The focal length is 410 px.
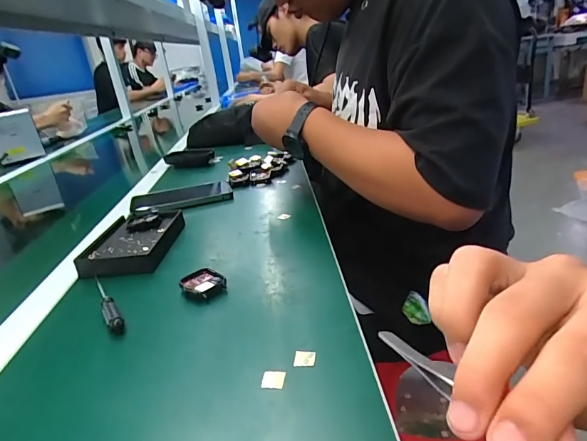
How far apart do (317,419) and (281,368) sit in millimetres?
51

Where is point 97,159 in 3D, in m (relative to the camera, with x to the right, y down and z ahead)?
(-0.775, -0.241, 1.606)

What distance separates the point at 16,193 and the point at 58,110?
1.375 feet

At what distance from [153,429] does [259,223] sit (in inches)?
12.47

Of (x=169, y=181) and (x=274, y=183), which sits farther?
(x=169, y=181)

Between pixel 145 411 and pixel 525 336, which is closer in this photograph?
pixel 525 336

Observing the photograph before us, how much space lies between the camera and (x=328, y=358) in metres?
0.30

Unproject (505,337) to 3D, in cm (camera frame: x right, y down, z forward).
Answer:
(7.8, 4.3, 14.9)

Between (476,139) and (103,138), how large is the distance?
4.830 feet

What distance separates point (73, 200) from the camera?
5.494ft

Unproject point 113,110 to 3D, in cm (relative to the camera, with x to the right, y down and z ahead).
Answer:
(-108.1, -65.7, 243.5)

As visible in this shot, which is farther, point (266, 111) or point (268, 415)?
point (266, 111)

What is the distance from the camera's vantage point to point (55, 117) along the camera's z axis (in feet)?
4.84

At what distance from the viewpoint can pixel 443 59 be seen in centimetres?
42.6

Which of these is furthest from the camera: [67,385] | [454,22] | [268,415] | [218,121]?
[218,121]

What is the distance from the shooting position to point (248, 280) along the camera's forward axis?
416 mm

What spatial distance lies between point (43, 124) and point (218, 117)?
875 mm

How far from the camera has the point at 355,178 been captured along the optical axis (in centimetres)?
50.0

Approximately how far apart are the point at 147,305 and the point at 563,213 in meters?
2.20

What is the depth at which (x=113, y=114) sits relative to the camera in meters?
2.43

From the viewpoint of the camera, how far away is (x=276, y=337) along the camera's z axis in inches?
13.22

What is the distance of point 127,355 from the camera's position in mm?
336

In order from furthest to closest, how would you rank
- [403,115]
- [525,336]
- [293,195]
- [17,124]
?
1. [17,124]
2. [293,195]
3. [403,115]
4. [525,336]
